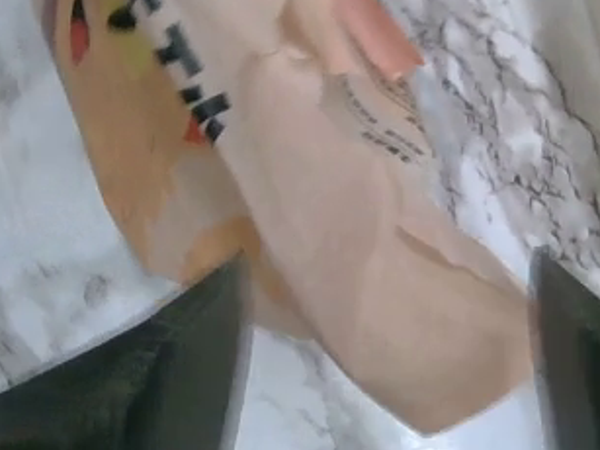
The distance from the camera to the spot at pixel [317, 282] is seventeen centimetres.
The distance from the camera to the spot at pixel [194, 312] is twelve centimetres.
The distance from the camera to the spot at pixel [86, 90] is twenty-four centimetres.
